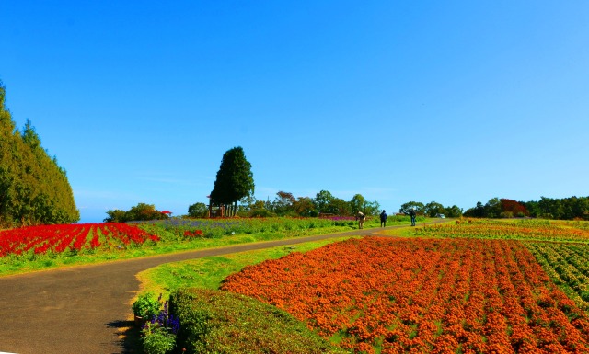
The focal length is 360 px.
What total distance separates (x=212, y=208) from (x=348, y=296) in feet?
163

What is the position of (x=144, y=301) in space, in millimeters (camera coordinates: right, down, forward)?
(-3830, 3162, 9078)

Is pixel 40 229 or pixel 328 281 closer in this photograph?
pixel 328 281

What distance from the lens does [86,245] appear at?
19.8 m

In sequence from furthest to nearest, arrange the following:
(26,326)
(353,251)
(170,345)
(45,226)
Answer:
1. (45,226)
2. (353,251)
3. (26,326)
4. (170,345)

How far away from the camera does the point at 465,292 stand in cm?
1308

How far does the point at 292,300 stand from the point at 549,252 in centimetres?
1966

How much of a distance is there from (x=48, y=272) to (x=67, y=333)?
7.45 metres

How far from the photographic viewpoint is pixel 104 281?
1326 centimetres

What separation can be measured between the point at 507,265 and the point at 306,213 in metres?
45.4

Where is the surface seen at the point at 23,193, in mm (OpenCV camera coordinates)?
(-23642, 1445, 31109)

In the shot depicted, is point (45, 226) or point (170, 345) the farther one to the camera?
point (45, 226)

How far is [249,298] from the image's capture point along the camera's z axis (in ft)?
31.9

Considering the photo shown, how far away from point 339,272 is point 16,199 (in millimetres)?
30172

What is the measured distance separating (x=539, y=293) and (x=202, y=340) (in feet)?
42.2

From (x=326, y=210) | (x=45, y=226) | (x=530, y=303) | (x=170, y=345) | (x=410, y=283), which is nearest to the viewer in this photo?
(x=170, y=345)

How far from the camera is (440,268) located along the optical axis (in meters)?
17.3

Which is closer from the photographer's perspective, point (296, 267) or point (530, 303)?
point (530, 303)

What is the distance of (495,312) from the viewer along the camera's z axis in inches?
433

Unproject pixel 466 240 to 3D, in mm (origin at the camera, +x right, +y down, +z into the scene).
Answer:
(14062, 5202, 29219)

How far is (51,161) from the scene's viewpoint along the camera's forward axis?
123ft

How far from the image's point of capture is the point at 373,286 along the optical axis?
44.6ft

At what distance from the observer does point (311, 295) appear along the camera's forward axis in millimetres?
12234
